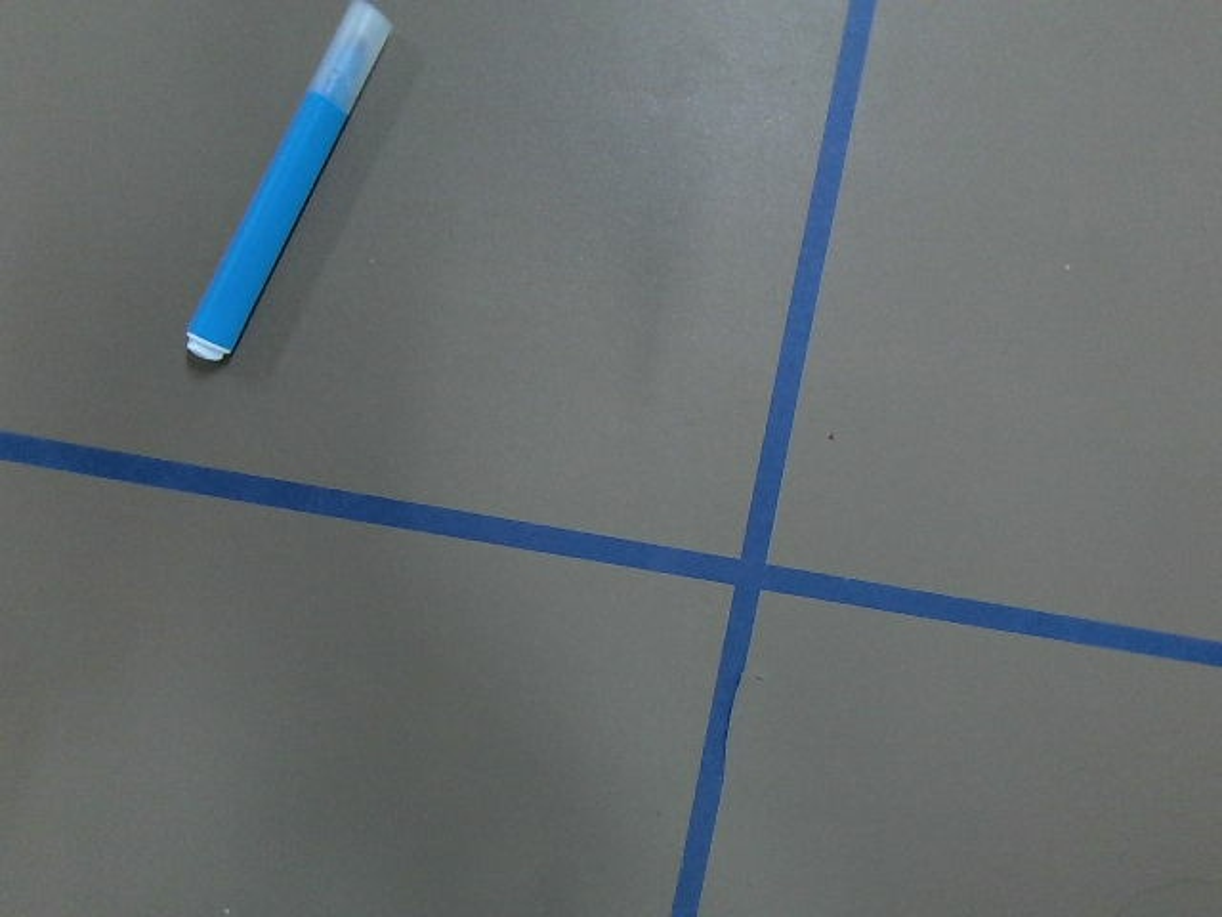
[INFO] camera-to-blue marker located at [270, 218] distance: 30.1 centimeters
